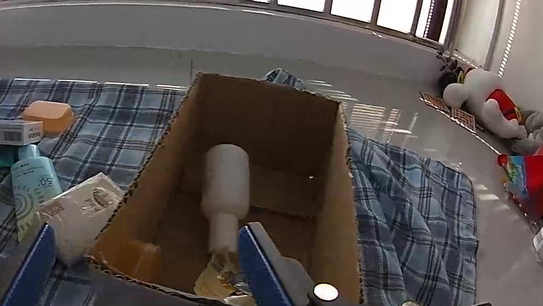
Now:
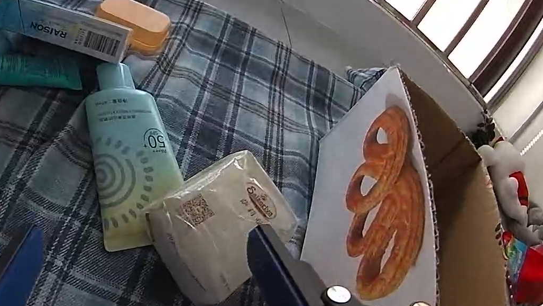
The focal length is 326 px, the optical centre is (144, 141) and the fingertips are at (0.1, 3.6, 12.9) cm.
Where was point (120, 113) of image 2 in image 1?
[25, 171]
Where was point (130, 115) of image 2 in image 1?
[30, 171]
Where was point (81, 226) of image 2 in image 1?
[7, 233]
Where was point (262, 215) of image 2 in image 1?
[101, 205]
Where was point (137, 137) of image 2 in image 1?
[34, 181]
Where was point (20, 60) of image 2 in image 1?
out of view
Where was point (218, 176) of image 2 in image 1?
[73, 189]
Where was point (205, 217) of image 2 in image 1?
[59, 211]
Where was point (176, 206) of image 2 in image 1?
[42, 208]
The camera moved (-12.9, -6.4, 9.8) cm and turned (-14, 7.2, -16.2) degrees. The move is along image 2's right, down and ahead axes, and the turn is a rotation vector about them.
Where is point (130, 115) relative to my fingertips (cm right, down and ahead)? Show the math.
Match in image 1: (30, 171)
Lens distortion: small
Without the rotation = (30, 171) rotated by (14, -7.2, 16.2) degrees = (-13, 49)
Shift in x = -13 − 130 = -143 px
Pixels from centre = -13 − 144 = -157 px
Depth = (focal length × move right − pixels from centre × move ahead) / shift = (326 × (-12.9) − (-157) × 9.8) / (-143) = (-4205.4 − (-1538.6)) / (-143) = -2666.8 / (-143) = 18.6 cm
Right of the camera = (x − centre x) × depth / focal length = (130 − 144) × 18.6 / 326 = -0.8 cm
Down from the camera = (y − centre y) × depth / focal length = (115 − 141) × 18.6 / 326 = -1.5 cm
From the fingertips = (right, down, depth) − fingertips = (-0.8, -1.5, 18.6) − (0.1, 3.6, 12.9) = (-0.9, -5.1, 5.7) cm
Between the fingers? no
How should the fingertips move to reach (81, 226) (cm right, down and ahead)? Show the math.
Match in image 1: (7, 233)
Lens distortion: too large to triangulate
Depth by eye ≈ 15.0 cm
Right of the camera ≈ -3.0 cm
Down from the camera ≈ 4.1 cm
From the fingertips = (right, down, depth) − fingertips = (-3.0, 4.1, 15.0) − (0.1, 3.6, 12.9) = (-3.1, 0.5, 2.1) cm
Between the fingers? no
